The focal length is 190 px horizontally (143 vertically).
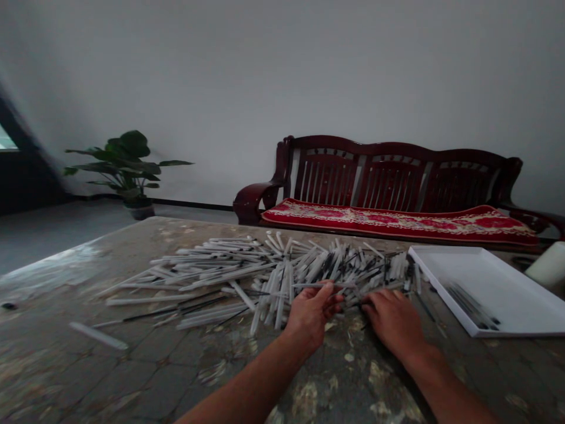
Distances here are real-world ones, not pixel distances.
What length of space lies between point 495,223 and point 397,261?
110.5 centimetres

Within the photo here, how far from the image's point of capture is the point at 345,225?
95.2 centimetres

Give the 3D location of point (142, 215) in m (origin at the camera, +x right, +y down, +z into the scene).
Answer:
(-1.106, 0.038, 1.918)

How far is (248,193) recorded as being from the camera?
1.054 metres

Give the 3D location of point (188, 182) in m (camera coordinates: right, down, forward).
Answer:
(-0.717, -0.323, 1.751)

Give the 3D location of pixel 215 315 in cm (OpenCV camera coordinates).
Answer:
(-11.6, 25.3, 39.4)

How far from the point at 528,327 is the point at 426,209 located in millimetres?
1201

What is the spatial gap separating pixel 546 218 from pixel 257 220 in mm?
1683

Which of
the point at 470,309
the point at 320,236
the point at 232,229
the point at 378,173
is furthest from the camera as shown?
the point at 378,173

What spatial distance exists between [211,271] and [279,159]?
3.788 ft

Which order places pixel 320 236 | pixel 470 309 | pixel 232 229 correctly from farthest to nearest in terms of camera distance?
pixel 232 229, pixel 320 236, pixel 470 309

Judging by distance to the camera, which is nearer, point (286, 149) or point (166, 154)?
point (286, 149)

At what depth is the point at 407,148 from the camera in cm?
113.3

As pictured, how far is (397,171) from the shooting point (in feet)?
3.984

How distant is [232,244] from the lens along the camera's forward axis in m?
0.615

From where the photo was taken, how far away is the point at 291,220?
104.3 cm

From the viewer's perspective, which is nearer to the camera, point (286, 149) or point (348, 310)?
point (348, 310)

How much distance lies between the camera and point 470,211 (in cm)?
107.9

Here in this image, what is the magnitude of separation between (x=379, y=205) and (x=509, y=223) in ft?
2.724

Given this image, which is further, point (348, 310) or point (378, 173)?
point (378, 173)

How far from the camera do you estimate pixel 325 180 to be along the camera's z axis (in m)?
1.377

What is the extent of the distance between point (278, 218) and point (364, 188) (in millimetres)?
743

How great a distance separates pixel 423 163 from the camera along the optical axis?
3.713 feet
